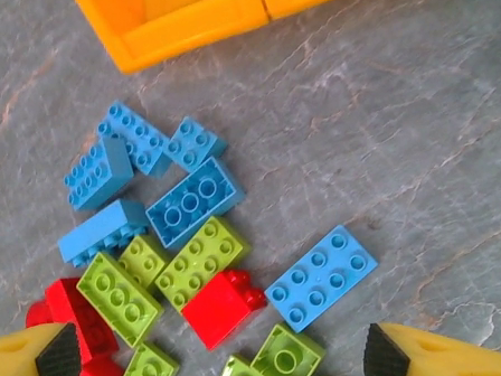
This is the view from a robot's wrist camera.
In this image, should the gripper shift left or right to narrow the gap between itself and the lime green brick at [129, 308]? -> Left
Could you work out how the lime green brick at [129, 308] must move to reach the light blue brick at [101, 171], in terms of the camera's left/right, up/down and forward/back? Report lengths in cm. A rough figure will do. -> Left: 2 cm, up: 9 cm, forward: 1 cm
